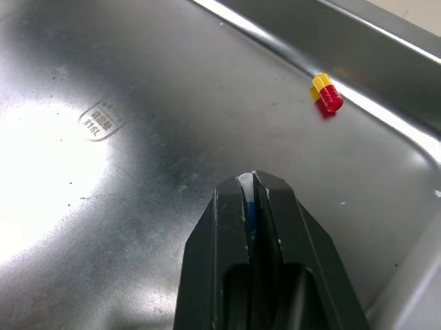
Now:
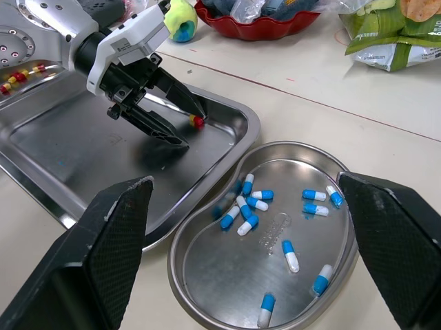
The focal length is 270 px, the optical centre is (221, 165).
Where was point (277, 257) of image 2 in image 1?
out of view
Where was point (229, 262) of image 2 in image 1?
out of view
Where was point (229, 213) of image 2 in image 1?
out of view
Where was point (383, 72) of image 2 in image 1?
out of view
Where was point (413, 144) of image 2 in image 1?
out of view
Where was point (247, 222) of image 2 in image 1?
out of view
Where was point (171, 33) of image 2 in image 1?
out of view
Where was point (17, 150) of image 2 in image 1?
out of view
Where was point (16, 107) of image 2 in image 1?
out of view
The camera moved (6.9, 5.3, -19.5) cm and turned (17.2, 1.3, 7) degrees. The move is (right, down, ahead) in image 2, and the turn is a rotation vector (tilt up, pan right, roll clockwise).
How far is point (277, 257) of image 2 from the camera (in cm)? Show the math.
Same point in image 1: out of view, so can't triangulate
Depth by eye ≈ 20.3 cm
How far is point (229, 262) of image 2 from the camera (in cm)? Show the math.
Same point in image 1: out of view, so can't triangulate
Depth by eye ≈ 20.3 cm
